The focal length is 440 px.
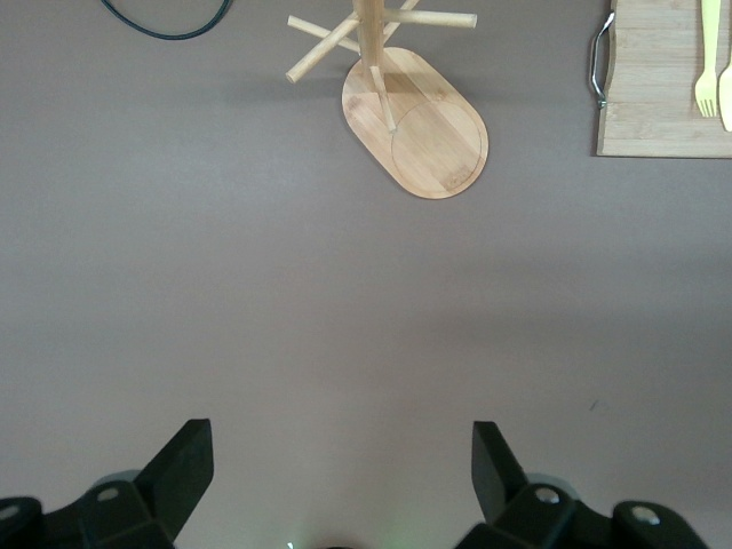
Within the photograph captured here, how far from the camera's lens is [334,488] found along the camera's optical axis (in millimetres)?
686

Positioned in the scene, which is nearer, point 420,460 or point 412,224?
point 412,224

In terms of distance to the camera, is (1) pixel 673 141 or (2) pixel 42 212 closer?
(1) pixel 673 141

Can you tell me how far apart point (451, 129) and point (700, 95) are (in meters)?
0.318

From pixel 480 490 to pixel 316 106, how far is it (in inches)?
21.98

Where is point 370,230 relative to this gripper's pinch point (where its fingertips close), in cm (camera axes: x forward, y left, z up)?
(45.8, -1.1, 13.1)

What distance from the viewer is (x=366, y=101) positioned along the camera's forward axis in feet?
1.935

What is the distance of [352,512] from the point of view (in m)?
0.691

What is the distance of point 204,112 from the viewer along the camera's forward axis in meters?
0.601

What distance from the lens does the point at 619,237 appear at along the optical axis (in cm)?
61.6

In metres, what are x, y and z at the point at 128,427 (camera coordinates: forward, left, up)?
(0.677, 0.371, -0.227)

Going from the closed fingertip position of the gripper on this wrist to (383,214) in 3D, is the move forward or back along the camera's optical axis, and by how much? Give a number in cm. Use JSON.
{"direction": "forward", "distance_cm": 45.4}

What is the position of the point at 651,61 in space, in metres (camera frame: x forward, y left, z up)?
(0.562, -0.360, 0.279)

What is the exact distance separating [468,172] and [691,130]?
293 millimetres

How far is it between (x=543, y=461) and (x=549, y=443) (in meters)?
0.031

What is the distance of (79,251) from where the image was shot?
0.635 metres

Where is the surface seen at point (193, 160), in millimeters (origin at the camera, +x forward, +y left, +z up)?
(612, 244, 165)

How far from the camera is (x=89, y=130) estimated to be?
608 millimetres

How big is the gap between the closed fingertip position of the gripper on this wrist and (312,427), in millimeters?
536

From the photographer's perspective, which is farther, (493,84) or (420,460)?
(420,460)

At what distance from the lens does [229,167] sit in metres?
0.612

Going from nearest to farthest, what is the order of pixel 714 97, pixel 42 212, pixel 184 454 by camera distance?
pixel 184 454 → pixel 714 97 → pixel 42 212

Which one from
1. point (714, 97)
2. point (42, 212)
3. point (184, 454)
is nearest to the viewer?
point (184, 454)

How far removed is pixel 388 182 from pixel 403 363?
0.260m

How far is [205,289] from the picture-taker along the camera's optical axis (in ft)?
2.099

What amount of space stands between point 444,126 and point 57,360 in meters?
0.661

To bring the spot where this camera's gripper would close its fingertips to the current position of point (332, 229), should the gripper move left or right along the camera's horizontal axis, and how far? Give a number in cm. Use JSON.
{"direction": "left", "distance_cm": 4.2}
